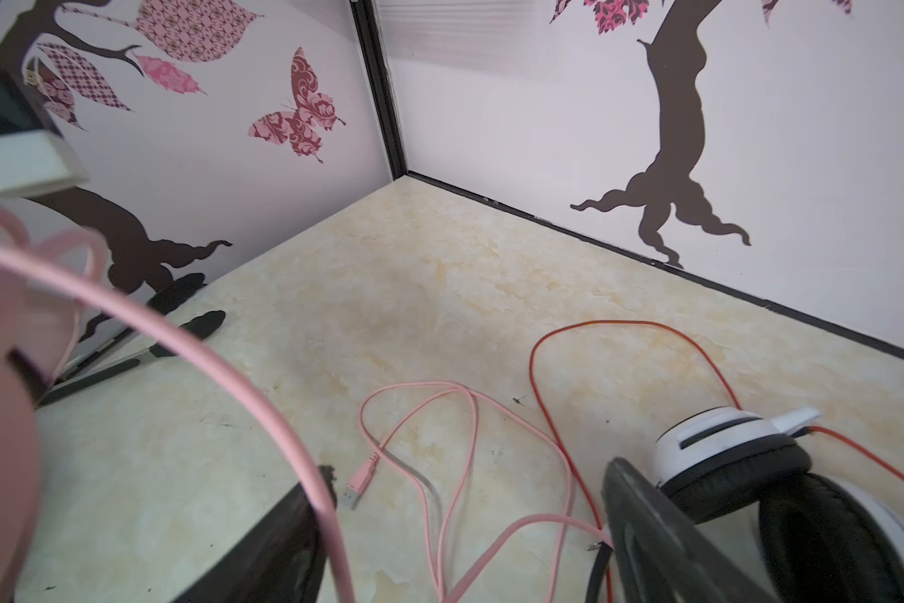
the white headset near (714,433) lateral offset from jaws	right: 177 millimetres
the white headset near (714,433) forward offset from the gripper tips along the gripper's axis	106 millimetres
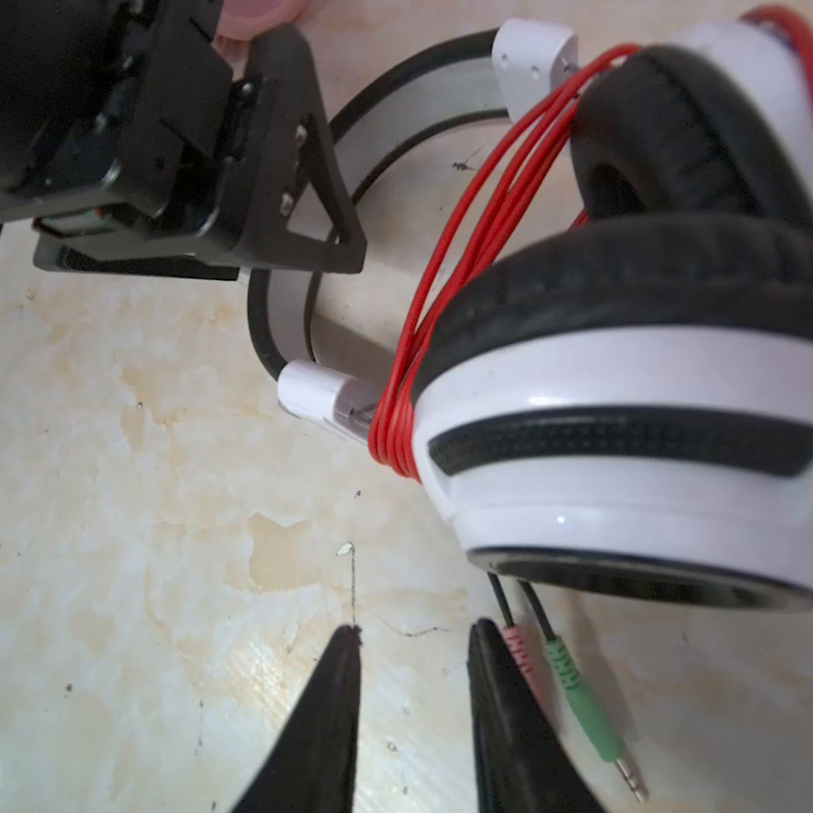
the plugs near (575,689) lateral offset from jaws	right: 54 millimetres
the plugs near (575,689) forward offset from the gripper tips along the gripper's axis	27 millimetres
